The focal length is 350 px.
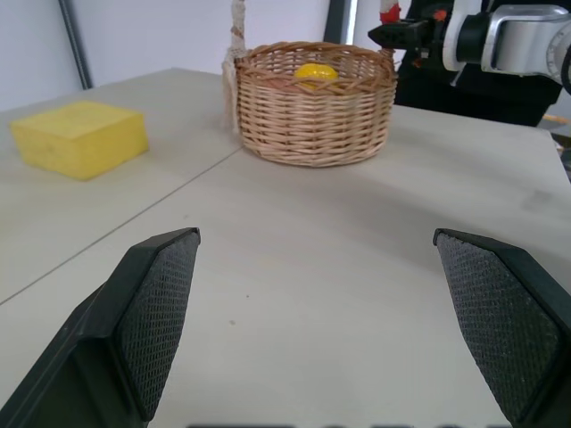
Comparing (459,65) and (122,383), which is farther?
(459,65)

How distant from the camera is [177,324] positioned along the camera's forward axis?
84mm

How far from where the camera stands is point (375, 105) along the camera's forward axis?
405 mm

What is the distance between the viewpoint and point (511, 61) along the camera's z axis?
13.50 inches

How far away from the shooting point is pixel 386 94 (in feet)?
1.345

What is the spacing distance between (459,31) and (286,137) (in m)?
0.213

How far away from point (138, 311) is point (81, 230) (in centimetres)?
30.1

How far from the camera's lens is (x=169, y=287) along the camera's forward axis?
0.080m

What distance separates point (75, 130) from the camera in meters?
0.383

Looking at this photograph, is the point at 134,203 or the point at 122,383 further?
the point at 134,203

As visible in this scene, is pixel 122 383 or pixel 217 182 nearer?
pixel 122 383

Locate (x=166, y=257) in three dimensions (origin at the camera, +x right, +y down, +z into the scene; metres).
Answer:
(-0.027, 0.009, 0.078)

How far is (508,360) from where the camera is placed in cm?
7.0

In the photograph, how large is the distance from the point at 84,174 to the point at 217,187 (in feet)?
0.485

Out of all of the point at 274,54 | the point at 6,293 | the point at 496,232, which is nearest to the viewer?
the point at 6,293

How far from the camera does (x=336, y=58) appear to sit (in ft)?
1.686

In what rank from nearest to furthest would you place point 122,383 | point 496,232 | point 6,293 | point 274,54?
point 122,383
point 6,293
point 496,232
point 274,54

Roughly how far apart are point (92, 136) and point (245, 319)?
288 mm

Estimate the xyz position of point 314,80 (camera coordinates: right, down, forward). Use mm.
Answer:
(30, -142, 369)

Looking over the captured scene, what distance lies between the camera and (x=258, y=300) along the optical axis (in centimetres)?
25.2

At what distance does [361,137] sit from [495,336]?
368 mm

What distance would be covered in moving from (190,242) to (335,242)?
9.24 inches

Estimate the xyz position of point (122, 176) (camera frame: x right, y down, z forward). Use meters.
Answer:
(-0.189, -0.046, 0.404)
